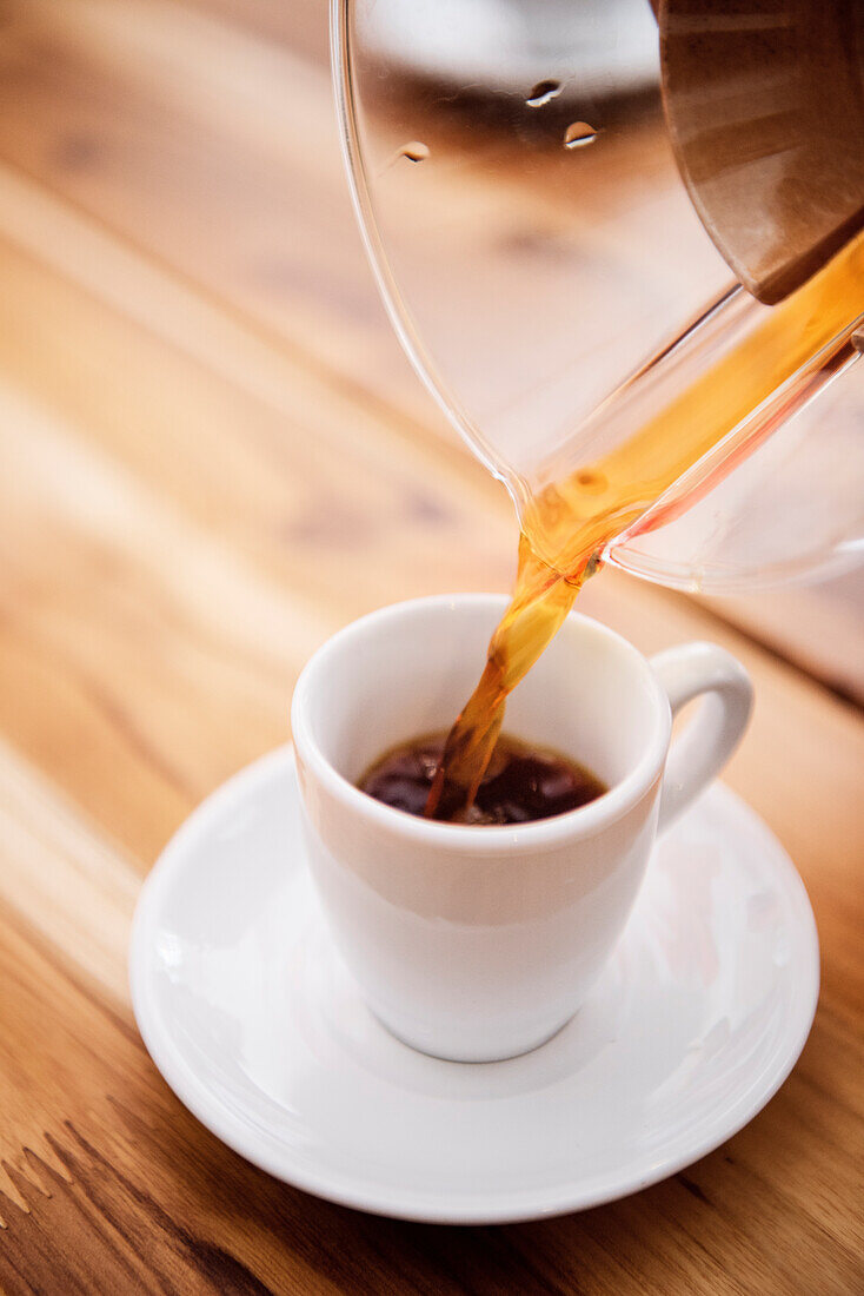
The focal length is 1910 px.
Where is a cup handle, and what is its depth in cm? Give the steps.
Location: (708, 721)
Opposite edges: (662, 831), (712, 645)
Size in pixels = √((712 − 662)² + (831 − 645)²) = 193 px
True size ≈ 3.4 cm
Depth = focal length × true size ÷ size in pixels = 1910 × 3.4 ÷ 193 = 33.6 cm
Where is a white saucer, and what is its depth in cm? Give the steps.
Location: (458, 1117)
Opposite edges: (137, 1013), (804, 1035)
Size in pixels = √((804 − 137)² + (1035 − 1013)²) = 667 px
True size ≈ 11.4 cm
Depth = focal length × true size ÷ size in pixels = 1910 × 11.4 ÷ 667 = 32.6 cm
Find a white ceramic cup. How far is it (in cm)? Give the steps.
Location: (493, 886)
Opposite edges: (377, 1015), (606, 630)
Size in pixels = √((606 − 377)² + (1015 − 630)²) = 448 px
True size ≈ 7.4 cm
Depth = focal length × true size ÷ size in pixels = 1910 × 7.4 ÷ 448 = 31.5 cm
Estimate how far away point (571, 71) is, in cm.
30.5
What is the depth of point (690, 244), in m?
0.319
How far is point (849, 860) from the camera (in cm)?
36.7
